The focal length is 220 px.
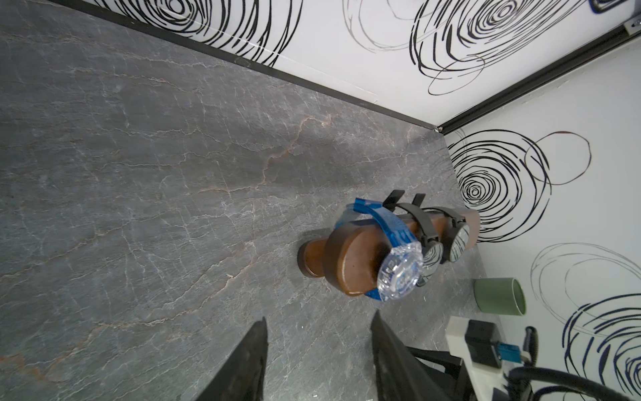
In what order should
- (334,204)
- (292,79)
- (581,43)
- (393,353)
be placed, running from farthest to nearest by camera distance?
1. (581,43)
2. (292,79)
3. (334,204)
4. (393,353)

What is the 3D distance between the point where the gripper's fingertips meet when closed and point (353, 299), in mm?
255

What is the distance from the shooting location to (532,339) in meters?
0.25

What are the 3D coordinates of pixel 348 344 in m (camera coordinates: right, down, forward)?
(0.041, 0.182, 0.307)

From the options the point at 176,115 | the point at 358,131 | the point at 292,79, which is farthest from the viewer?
the point at 358,131

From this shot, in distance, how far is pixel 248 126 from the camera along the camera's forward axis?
301 mm

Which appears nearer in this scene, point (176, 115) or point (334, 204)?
point (176, 115)

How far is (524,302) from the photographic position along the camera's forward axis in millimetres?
538

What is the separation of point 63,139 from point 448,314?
0.63 meters

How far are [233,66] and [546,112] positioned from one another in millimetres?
754

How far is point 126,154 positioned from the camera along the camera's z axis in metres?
0.21

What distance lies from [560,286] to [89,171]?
3.024 feet

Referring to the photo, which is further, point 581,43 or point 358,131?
point 581,43

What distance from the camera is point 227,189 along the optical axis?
0.26 metres

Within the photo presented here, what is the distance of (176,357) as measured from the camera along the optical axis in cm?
19.8

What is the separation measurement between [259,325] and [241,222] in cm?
19.0

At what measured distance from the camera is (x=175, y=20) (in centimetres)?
28.2

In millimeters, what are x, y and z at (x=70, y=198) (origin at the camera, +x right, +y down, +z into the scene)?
(-204, -3, 184)

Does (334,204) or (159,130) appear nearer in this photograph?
(159,130)

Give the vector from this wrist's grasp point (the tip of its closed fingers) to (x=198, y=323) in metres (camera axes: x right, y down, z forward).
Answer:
(-0.115, 0.058, 0.118)

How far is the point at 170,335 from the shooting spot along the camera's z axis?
0.20 metres

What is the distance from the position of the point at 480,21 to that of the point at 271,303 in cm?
54.5

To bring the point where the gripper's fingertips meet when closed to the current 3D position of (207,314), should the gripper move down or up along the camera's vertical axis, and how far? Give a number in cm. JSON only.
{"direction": "down", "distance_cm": 5.2}

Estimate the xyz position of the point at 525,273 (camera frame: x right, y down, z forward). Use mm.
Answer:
(572, 184, 618)

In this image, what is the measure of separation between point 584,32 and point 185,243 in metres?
0.83

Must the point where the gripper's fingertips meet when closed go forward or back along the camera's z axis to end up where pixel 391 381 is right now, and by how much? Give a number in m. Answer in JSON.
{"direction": "back", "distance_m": 0.025}

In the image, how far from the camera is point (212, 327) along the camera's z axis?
219 mm
